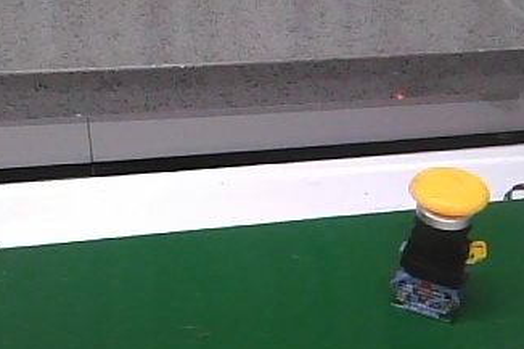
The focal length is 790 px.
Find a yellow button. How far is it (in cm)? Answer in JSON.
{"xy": [449, 192], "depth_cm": 38.7}
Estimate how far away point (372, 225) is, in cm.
47.8
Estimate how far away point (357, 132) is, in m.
0.670
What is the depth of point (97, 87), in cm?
58.9
